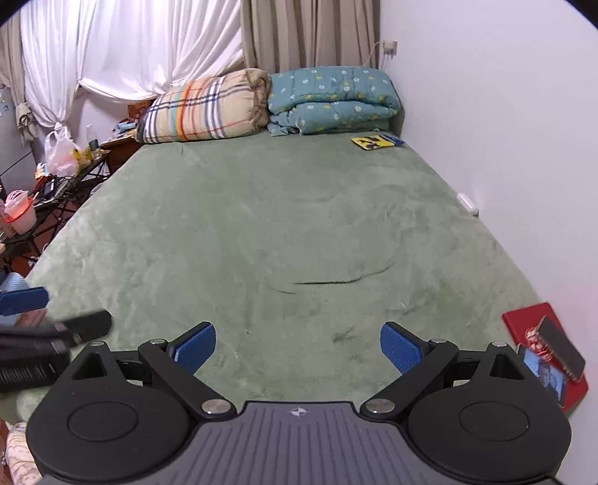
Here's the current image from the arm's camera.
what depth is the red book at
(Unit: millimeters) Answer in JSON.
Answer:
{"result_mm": 410}
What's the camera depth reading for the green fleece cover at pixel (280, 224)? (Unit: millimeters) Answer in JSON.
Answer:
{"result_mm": 681}
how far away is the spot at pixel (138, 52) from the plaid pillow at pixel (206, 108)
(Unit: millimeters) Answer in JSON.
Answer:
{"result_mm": 937}
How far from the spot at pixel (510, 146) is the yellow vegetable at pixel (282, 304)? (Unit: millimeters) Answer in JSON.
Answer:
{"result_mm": null}
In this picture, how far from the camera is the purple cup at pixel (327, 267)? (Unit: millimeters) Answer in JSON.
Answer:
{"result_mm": null}
